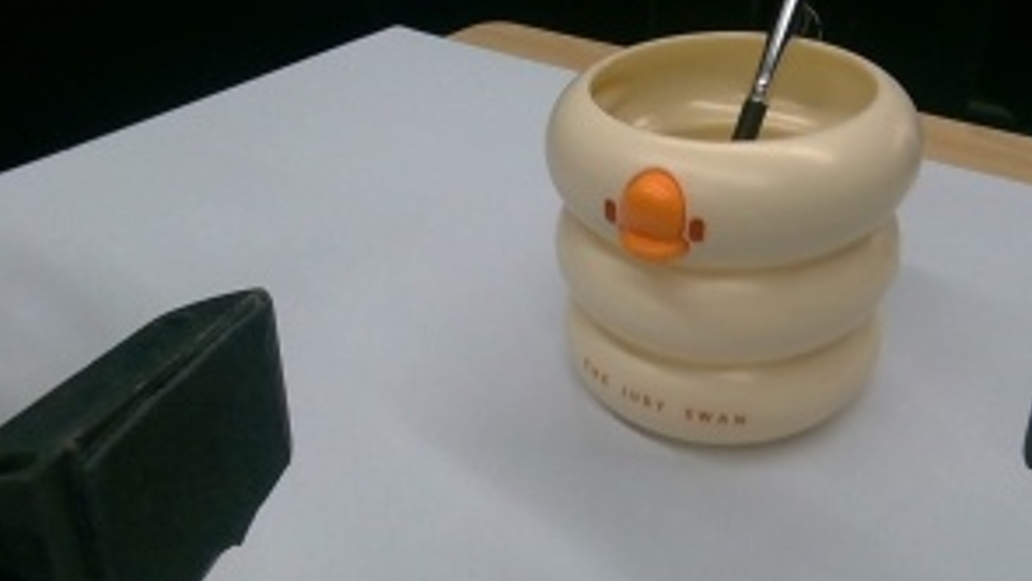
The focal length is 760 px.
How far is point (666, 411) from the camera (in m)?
0.217
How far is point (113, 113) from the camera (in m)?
1.088
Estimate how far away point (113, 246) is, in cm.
34.7
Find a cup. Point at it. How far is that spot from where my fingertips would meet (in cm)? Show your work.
Where the fingertips would meet: pixel (653, 341), depth ≈ 11.2 cm
Cup: pixel (725, 236), depth ≈ 17.8 cm
Forward = object depth − fingertip depth = 17.8 − 11.2 = 6.6 cm
Right of the fingertips ≈ 2.2 cm
Down from the fingertips ≈ -2.1 cm
Distance = √(forward² + right² + down²) = √(6.6² + 2.2² + (-2.1)²) = 7.3 cm
